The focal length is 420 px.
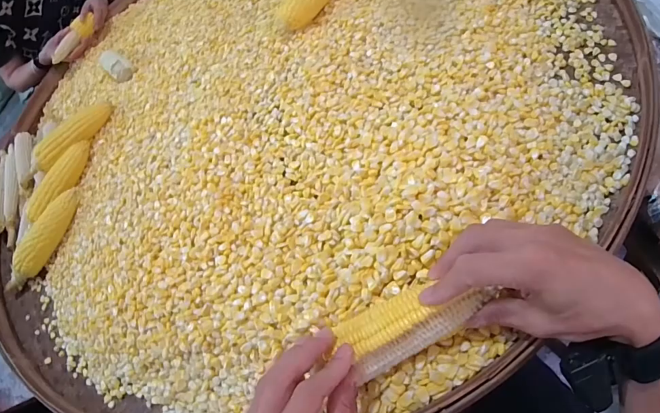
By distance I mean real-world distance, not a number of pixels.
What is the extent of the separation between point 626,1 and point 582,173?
244 mm

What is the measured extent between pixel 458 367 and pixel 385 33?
0.46m

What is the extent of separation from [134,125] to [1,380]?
0.56m

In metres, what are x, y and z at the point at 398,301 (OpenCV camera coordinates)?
(0.053, 0.074, 0.316)

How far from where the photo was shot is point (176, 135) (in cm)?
59.1

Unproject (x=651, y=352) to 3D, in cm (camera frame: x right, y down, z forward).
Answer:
(22.6, 10.3, 21.7)

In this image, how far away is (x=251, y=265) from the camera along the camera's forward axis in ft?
1.47

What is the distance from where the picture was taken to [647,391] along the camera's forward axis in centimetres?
22.5

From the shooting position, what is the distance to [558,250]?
240mm

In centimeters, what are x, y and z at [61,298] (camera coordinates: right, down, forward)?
(-42.6, 14.4, 54.9)

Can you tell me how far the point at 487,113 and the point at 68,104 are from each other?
2.849 ft

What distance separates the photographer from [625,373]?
0.771 ft

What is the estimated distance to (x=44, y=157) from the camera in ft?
2.07

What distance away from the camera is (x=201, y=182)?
0.53m

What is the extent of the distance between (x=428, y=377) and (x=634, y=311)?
6.90 inches

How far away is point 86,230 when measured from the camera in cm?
57.8

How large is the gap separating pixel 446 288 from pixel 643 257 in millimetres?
393

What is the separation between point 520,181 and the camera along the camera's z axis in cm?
38.3
